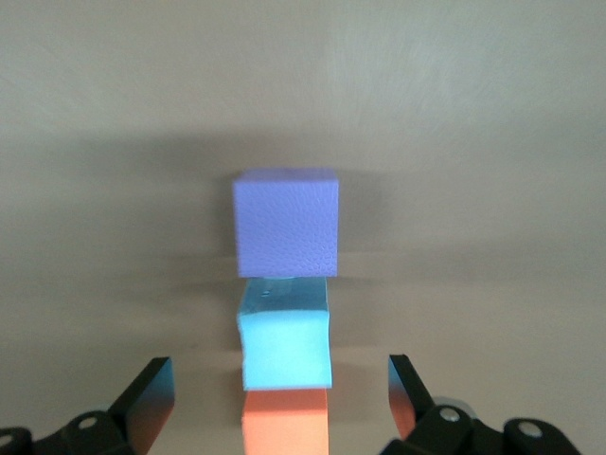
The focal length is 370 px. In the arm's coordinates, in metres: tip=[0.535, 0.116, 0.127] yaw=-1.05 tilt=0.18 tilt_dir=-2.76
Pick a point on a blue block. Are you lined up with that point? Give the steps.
Blue block: at (282, 315)
Going straight down, the gripper lands at: (287, 310)
Error right in the picture ≈ -0.003 m
Error up in the picture ≈ -0.003 m
Picture right, in the arm's axes = (cos(yaw), sin(yaw)) = (cos(-1.05), sin(-1.05)) = (0.498, -0.867)
Picture up, in the arm's axes = (-sin(yaw), cos(yaw)) = (0.867, 0.498)
Move = error right × picture right + error up × picture up = -0.003 × (0.498, -0.867) + (-0.003) × (0.867, 0.498) = (-0.004, 0.001) m
New position = tip + move = (0.535, 0.116) + (-0.004, 0.001) = (0.531, 0.117) m
Length of the move = √((-0.004)² + 0.001²) = 0.004 m
Lined up (within 0.02 m)? 0.004 < 0.02, so yes
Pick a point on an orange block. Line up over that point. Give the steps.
Orange block: at (282, 421)
Going straight down, the gripper lands at: (287, 310)
Error right in the picture ≈ -0.008 m
Error up in the picture ≈ -0.106 m
Picture right, in the arm's axes = (cos(yaw), sin(yaw)) = (cos(-1.05), sin(-1.05)) = (0.498, -0.867)
Picture up, in the arm's axes = (-sin(yaw), cos(yaw)) = (0.867, 0.498)
Move = error right × picture right + error up × picture up = -0.008 × (0.498, -0.867) + (-0.106) × (0.867, 0.498) = (-0.096, -0.046) m
New position = tip + move = (0.535, 0.116) + (-0.096, -0.046) = (0.439, 0.070) m
Length of the move = √((-0.096)² + (-0.046)²) = 0.106 m
Already lined up (within 0.02 m)? 0.106 ≥ 0.02, so no
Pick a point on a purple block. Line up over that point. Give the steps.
Purple block: at (285, 208)
Going straight down, the gripper lands at: (287, 310)
Error right in the picture ≈ -0.001 m
Error up in the picture ≈ 0.055 m
Picture right, in the arm's axes = (cos(yaw), sin(yaw)) = (cos(-1.05), sin(-1.05)) = (0.498, -0.867)
Picture up, in the arm's axes = (-sin(yaw), cos(yaw)) = (0.867, 0.498)
Move = error right × picture right + error up × picture up = -0.001 × (0.498, -0.867) + 0.055 × (0.867, 0.498) = (0.047, 0.028) m
New position = tip + move = (0.535, 0.116) + (0.047, 0.028) = (0.582, 0.144) m
Length of the move = √(0.047² + 0.028²) = 0.055 m
Already lined up (within 0.02 m)? 0.055 ≥ 0.02, so no
